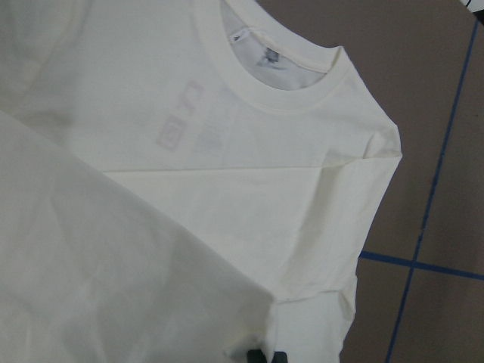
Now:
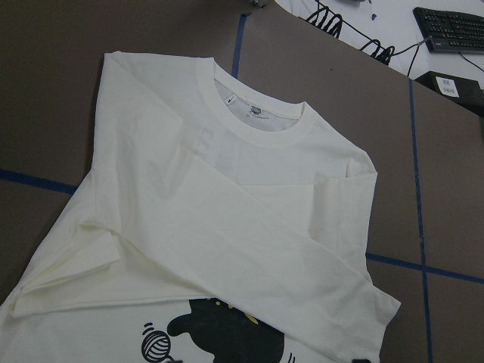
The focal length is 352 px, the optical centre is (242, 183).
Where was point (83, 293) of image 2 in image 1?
out of view
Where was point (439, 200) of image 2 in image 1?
[454, 186]
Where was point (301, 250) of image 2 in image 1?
[288, 253]
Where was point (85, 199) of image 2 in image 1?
out of view
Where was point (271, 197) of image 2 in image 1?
[266, 185]
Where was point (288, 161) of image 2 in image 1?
[298, 135]
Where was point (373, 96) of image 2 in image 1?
[427, 44]
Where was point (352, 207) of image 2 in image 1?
[359, 197]
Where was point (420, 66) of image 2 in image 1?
out of view
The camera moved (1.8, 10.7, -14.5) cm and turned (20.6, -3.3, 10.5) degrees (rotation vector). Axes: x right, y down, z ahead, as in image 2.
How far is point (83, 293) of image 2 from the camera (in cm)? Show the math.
In image 1: out of view, so can't triangulate
Estimated depth ≈ 35.0 cm
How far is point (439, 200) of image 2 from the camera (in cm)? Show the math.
In image 1: (454, 186)
Lens distortion: small
Corrected for the turn = (454, 186) rotated by (-20.6, 3.3, -10.5) degrees = (503, 275)
Disparity in y = 275 − 200 = 75 px
Pixels from centre = 275 − 183 = 92 px
Depth = (focal length × move down − pixels from centre × move ahead) ÷ disparity = (352 × 10.7 − 92 × (-14.5)) ÷ 75 = (3766.4 − (-1334)) ÷ 75 = 5100.4 ÷ 75 = 68.0 cm
